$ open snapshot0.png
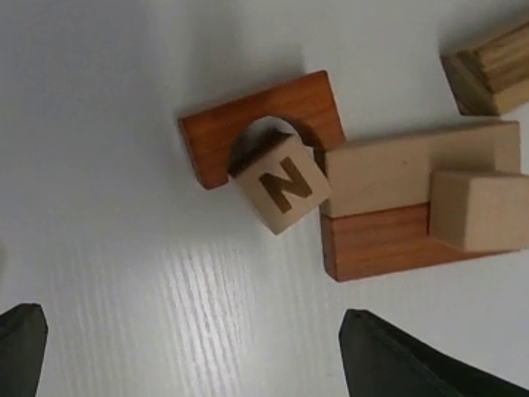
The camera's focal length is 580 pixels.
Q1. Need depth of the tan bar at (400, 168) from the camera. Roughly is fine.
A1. 0.26 meters.

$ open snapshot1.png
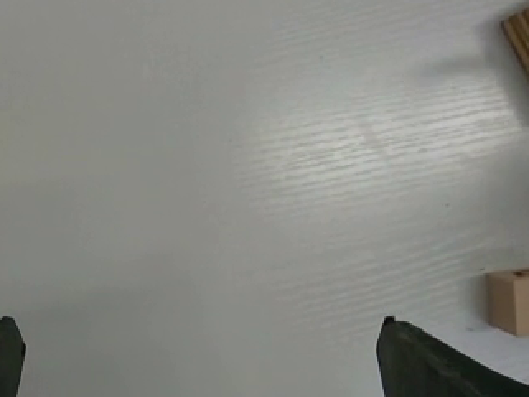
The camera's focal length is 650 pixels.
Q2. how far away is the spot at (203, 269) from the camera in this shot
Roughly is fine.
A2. 0.33 meters.

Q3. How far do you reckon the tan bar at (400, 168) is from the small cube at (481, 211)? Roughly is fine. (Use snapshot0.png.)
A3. 0.04 meters.

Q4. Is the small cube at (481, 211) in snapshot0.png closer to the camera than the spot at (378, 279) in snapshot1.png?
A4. Yes.

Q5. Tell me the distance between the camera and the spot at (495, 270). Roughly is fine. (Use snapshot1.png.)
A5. 0.35 meters.

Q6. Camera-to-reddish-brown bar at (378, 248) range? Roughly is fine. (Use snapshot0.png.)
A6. 0.26 meters.

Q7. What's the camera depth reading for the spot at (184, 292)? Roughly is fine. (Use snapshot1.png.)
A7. 0.33 meters.

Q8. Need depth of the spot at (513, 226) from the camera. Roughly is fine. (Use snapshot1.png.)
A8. 0.36 meters.

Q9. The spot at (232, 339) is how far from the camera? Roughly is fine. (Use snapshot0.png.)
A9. 0.27 meters.

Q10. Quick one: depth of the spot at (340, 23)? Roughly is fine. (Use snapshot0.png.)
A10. 0.26 meters.

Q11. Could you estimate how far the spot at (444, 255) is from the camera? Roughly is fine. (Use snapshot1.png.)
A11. 0.35 meters.

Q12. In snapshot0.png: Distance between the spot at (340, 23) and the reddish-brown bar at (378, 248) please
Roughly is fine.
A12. 0.10 meters.

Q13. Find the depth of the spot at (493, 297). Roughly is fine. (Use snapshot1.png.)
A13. 0.35 meters.

